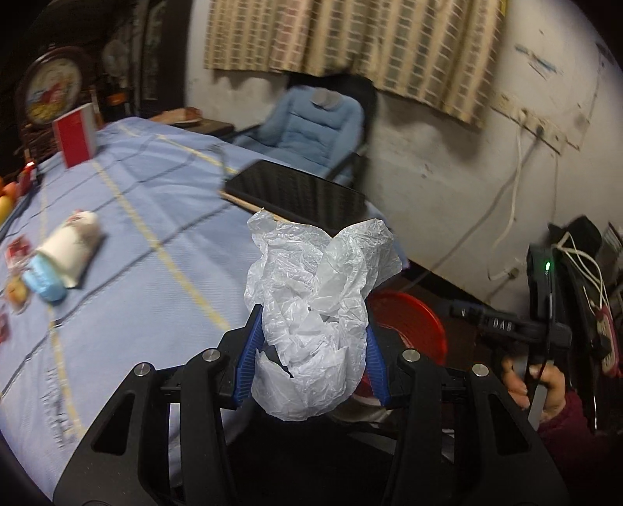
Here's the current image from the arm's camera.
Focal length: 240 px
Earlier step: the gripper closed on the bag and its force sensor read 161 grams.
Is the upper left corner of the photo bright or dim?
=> Dim
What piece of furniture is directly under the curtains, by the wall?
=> A blue padded chair
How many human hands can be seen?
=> One
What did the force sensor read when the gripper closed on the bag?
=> The force sensor read 161 grams.
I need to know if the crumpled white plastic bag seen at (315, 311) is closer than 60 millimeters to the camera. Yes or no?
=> no
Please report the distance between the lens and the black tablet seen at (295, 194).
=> roughly 247 millimeters
